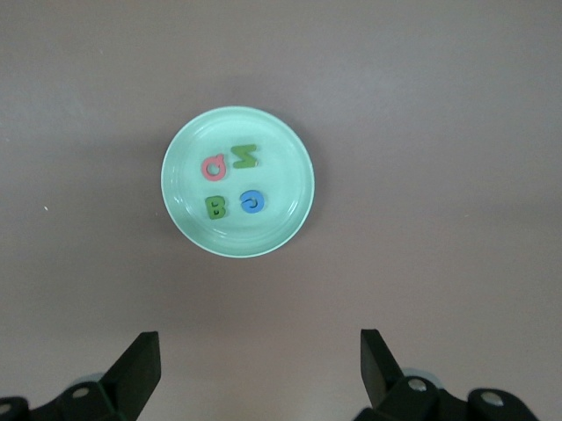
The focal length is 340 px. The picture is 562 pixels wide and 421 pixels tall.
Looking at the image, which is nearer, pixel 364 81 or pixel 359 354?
pixel 364 81

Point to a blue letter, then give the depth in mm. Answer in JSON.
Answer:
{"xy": [252, 201], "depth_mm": 461}

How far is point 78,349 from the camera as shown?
1.763 feet

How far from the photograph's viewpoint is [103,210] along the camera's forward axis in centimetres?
47.9

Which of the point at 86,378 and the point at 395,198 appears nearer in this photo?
the point at 395,198

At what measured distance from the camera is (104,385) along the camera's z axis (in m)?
0.112

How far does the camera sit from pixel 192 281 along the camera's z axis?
1.650 ft

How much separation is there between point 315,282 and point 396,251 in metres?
0.124

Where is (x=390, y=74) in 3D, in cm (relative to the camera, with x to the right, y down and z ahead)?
(13.7, -17.1, 42.4)

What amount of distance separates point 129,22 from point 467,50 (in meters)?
0.417

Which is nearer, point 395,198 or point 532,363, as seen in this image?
point 395,198

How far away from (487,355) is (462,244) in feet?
0.633

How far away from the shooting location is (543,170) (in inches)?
17.61

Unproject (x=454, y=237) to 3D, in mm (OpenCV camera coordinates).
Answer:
(244, 38, 474)

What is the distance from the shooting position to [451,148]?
0.444 m

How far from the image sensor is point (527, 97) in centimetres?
42.5

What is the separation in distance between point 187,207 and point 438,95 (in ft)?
1.174

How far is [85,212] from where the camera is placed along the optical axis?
480 mm
